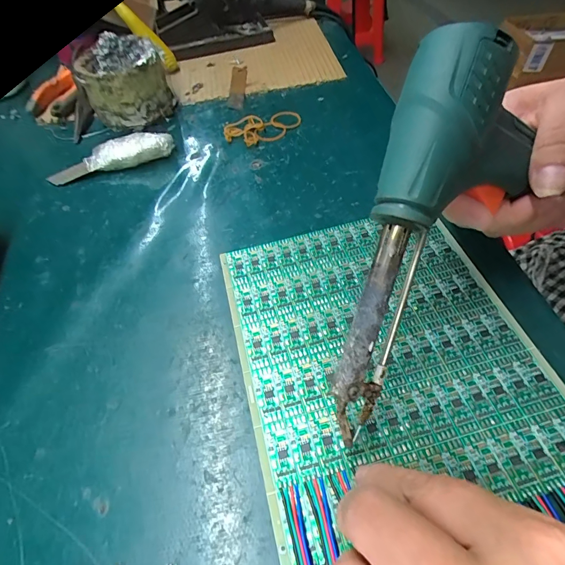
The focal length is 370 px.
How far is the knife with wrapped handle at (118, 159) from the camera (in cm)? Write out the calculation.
Opposite edges: (46, 180), (173, 143)
True size: about 12.4 cm
Size in the image = sqrt((173 - 46)^2 + (180 - 143)^2) = 132 px
Depth = focal length * true size / size in the image = 370 * 12.4 / 132 = 34.8 cm
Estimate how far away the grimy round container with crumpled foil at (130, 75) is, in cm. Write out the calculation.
Opposite edges: (101, 33), (146, 127)
True size: about 10.6 cm
Size in the image = sqrt((146 - 101)^2 + (127 - 33)^2) = 104 px
Depth = focal length * true size / size in the image = 370 * 10.6 / 104 = 37.7 cm
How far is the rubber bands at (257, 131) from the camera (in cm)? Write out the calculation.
Opposite edges: (224, 136), (301, 118)
True size: about 7.9 cm
Size in the image = sqrt((301 - 224)^2 + (136 - 118)^2) = 79 px
Depth = focal length * true size / size in the image = 370 * 7.9 / 79 = 37.0 cm
